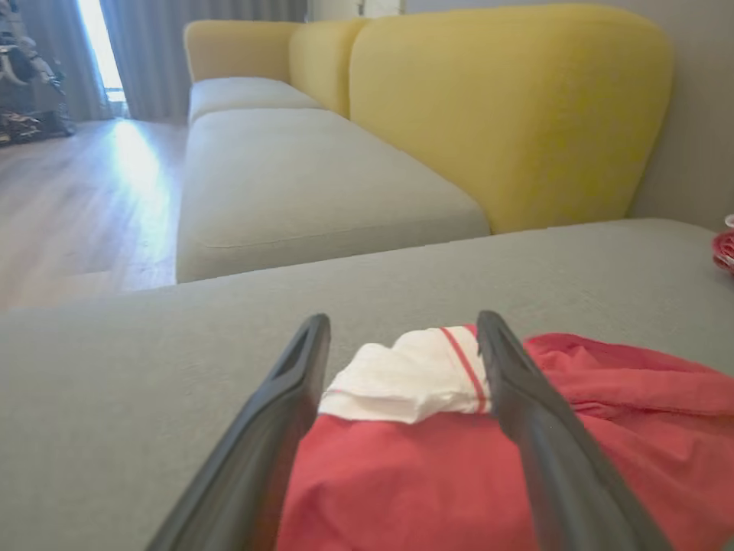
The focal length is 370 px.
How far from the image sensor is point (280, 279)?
42.0 cm

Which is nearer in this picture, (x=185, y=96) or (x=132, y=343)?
(x=132, y=343)

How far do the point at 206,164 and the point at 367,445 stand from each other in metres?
0.857

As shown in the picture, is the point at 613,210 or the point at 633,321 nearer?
the point at 633,321

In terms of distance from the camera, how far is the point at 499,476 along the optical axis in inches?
6.48

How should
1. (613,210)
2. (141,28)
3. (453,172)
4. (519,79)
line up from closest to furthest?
(519,79) → (613,210) → (453,172) → (141,28)

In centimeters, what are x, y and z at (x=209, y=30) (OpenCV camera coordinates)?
(-98.2, -153.4, 244.2)

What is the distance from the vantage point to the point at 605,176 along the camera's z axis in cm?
69.5

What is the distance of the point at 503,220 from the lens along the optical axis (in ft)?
2.460

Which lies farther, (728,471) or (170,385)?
(170,385)

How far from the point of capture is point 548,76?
1.986 feet

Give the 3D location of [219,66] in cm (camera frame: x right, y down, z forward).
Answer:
(-95.2, -135.6, 253.3)

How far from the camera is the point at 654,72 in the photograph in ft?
2.022

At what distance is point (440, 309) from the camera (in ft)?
1.172

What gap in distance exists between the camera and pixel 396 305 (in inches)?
14.35

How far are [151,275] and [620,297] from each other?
3.939 feet

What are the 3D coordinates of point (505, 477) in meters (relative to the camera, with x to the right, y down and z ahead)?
(0.065, 0.095, 0.165)

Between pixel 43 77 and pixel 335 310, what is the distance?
10.850ft

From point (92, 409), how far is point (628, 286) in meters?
0.507

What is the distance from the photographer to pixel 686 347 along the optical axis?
307 mm

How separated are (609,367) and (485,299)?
129 mm

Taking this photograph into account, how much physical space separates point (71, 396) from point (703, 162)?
976 millimetres

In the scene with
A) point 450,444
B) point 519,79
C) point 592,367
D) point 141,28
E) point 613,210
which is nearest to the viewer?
point 450,444
